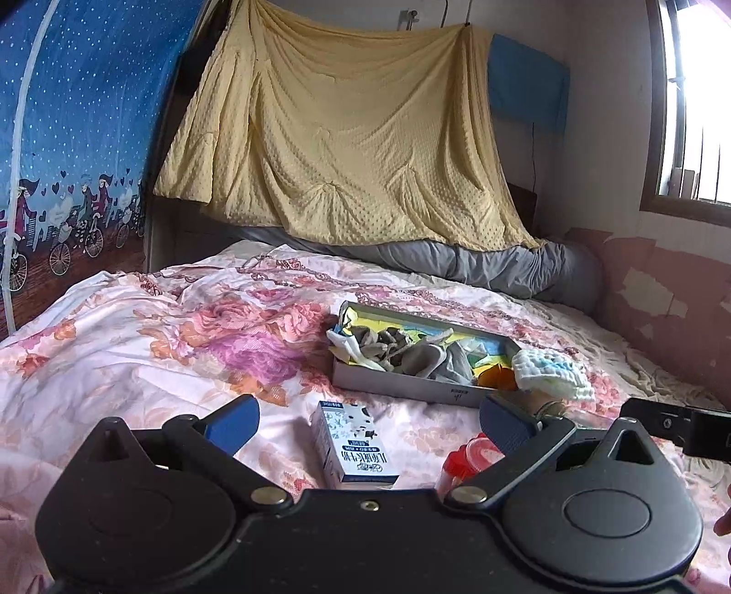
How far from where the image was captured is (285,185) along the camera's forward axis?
4.034 feet

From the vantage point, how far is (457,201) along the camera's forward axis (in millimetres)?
1299

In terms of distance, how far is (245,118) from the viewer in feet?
3.968

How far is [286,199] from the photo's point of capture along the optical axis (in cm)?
121.4

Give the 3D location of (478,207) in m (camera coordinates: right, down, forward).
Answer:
(0.431, -0.436, 1.273)

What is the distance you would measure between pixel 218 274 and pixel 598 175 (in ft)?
5.702

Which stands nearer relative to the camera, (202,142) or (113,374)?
(113,374)

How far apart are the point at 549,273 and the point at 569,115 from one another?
121.1 cm

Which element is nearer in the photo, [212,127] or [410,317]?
[410,317]

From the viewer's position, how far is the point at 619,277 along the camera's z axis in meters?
1.181

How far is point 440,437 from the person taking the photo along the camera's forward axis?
384 mm

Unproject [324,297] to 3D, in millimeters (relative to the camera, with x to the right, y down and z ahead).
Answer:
(-93, -40, 684)

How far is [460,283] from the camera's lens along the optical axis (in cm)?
118.3

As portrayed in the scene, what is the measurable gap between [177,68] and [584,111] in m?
2.126

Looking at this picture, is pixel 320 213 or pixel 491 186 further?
pixel 491 186

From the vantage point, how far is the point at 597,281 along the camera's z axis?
125.4 cm

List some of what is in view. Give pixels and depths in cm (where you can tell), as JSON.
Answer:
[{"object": "grey rolled quilt", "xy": [494, 265], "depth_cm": 125.0}, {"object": "shallow grey box", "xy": [402, 387], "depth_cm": 43.5}, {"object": "red jar", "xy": [471, 457], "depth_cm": 26.2}, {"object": "milk carton", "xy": [352, 446], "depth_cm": 29.3}, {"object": "yellow blanket", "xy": [338, 137], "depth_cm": 145.3}, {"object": "blue curtain", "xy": [69, 137]}]

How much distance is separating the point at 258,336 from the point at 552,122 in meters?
2.141
